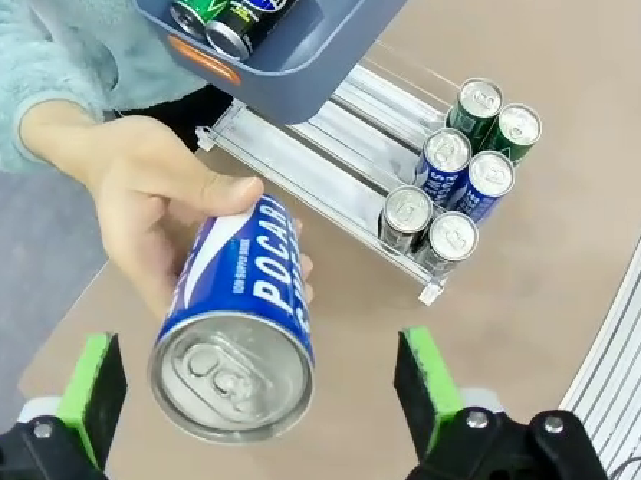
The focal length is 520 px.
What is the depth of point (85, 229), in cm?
168.1
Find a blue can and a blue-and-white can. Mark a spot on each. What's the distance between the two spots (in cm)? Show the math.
Blue can: at (441, 161), depth ≈ 52.1 cm
Blue-and-white can: at (232, 361), depth ≈ 16.8 cm
Offset across the image ≈ 21.4 cm
Depth offset = 52.1 − 16.8 = 35.3 cm
Distance = √(offset across the image² + depth offset²) = √(21.4² + 35.3²) = 41.3 cm
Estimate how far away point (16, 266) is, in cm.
165.8
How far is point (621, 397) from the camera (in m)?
0.62
